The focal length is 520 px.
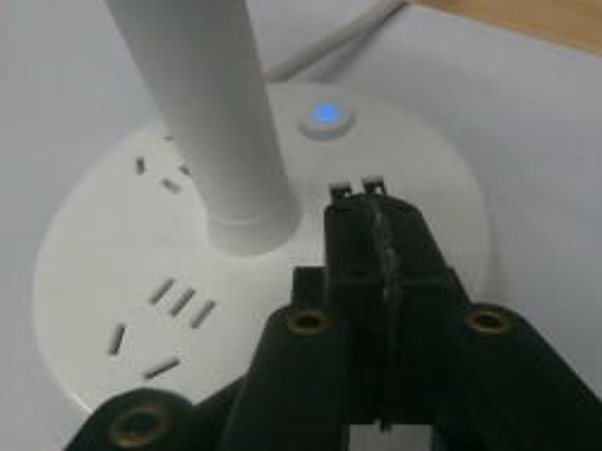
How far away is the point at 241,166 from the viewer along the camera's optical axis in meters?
0.107

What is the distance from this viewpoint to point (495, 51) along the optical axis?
213mm

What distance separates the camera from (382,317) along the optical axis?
76mm

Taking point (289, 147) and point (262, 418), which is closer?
point (262, 418)

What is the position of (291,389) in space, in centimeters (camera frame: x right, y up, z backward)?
(-0.1, -1.8, -5.9)

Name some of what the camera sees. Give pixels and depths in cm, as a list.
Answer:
- blue-lit button [324,116]: 15.0 cm

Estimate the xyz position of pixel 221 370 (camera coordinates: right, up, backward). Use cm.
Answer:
(-1.6, -2.9, -10.7)

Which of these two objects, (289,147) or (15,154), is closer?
(289,147)

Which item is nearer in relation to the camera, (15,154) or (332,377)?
(332,377)

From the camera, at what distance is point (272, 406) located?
0.185 ft

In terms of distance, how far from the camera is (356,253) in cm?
8.3

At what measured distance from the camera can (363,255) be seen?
8.2cm

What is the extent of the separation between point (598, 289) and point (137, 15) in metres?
0.131

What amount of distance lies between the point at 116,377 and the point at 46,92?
0.581 feet

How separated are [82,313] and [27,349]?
0.147 ft

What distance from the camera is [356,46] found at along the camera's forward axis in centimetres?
22.7

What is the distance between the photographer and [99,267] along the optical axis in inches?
5.14

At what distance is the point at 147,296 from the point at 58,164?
0.358 feet
